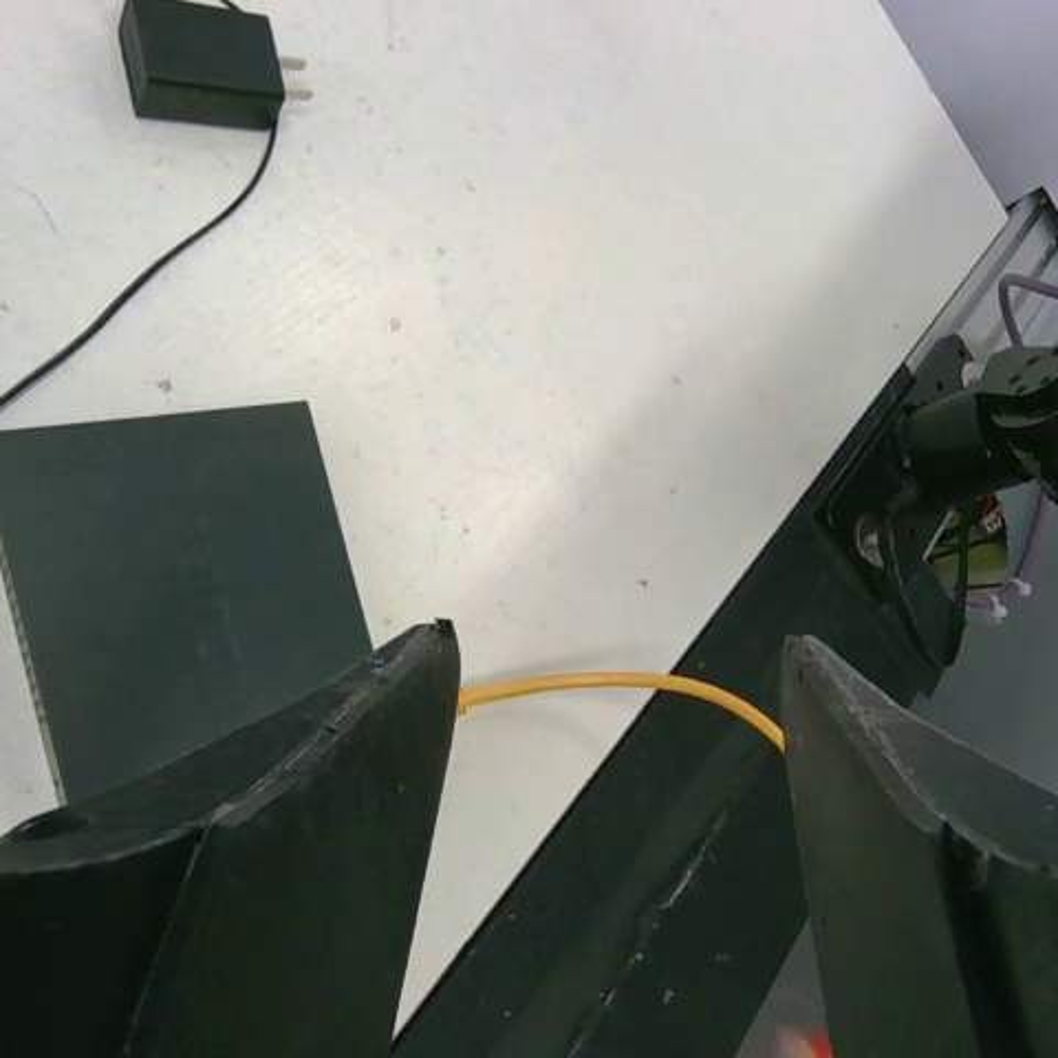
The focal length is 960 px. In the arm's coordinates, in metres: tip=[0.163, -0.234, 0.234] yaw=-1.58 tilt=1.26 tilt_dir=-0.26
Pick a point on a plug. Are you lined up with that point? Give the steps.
Plug: at (201, 60)
Where the gripper would land, going straight down: (234, 739)
Offset right in the picture ≈ -0.049 m
Offset up in the picture ≈ 0.232 m
Picture right, in the arm's axes = (cos(yaw), sin(yaw)) = (cos(-1.58), sin(-1.58)) = (-0.009, -1.000)
Picture up, in the arm's axes = (-sin(yaw), cos(yaw)) = (1.000, -0.009)
Move = offset right · picture right + offset up · picture up = -0.049 · (-0.009, -1.000) + 0.232 · (1.000, -0.009) = (0.232, 0.047) m
Target = tip + move = (0.163, -0.234) + (0.232, 0.047) = (0.395, -0.187) m
Distance to move = √(0.232² + 0.047²) = 0.237 m
Lined up (within 0.02 m)? 0.237 ≥ 0.02, so no
